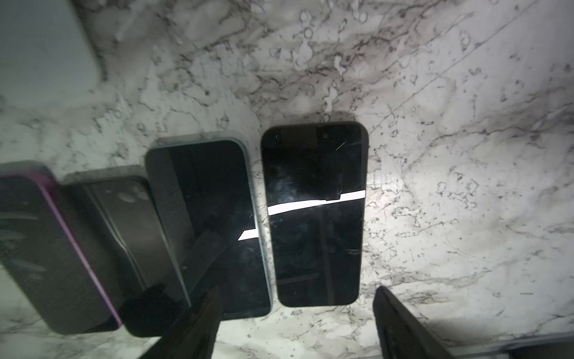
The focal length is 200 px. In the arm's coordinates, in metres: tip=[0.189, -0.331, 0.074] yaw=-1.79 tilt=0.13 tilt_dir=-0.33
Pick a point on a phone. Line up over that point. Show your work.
Phone: at (314, 156)
Spot straight below the gripper: (292, 226)
Error right in the image ≈ 0.014 m
Error up in the image ≈ 0.051 m
Image right, in the arm's axes = (cos(yaw), sin(yaw)) = (cos(-1.79), sin(-1.79)) = (-0.217, -0.976)
Image up, in the arm's axes = (-sin(yaw), cos(yaw)) = (0.976, -0.217)
Move = error right × image right + error up × image up = 0.014 × (-0.217, -0.976) + 0.051 × (0.976, -0.217) = (0.047, -0.025) m
Target = tip + move = (0.189, -0.331) + (0.047, -0.025) = (0.236, -0.356) m
Distance to move = √(0.047² + (-0.025)²) = 0.053 m
Lined up to begin with (within 0.02 m)? 0.053 ≥ 0.02, so no
